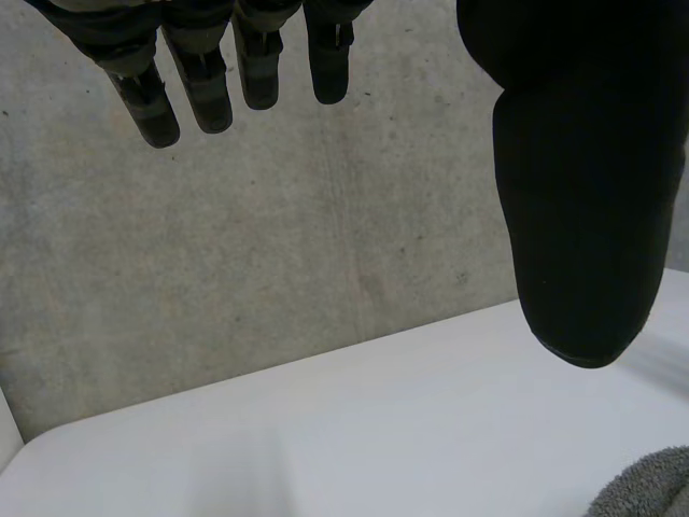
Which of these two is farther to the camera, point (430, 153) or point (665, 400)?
point (430, 153)

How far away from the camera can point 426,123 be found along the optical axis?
0.732 meters

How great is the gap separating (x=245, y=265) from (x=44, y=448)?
39.5 cm

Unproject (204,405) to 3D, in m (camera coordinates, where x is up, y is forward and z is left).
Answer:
(-0.224, 0.657, 0.221)

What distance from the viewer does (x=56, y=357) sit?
0.653m

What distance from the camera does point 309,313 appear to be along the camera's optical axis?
745 mm

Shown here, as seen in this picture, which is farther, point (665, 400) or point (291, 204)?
point (291, 204)

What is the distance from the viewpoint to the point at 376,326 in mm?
783

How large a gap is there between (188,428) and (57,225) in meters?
0.355

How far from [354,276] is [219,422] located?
1.057ft

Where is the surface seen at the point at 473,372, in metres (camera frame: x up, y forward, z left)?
(-0.162, 0.620, -0.188)

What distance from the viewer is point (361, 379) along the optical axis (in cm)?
65.1

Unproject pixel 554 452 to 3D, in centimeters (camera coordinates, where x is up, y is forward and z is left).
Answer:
(-20.4, 44.9, -22.4)

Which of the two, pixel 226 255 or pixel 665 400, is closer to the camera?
pixel 665 400

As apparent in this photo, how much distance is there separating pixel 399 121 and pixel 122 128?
0.435 metres

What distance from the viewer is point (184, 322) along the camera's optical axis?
27.29 inches

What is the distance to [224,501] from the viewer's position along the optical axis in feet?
1.480

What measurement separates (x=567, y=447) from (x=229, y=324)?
1.692 ft

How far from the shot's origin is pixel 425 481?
0.430 m

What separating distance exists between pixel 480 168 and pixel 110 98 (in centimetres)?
61.5

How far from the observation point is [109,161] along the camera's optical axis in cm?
62.1
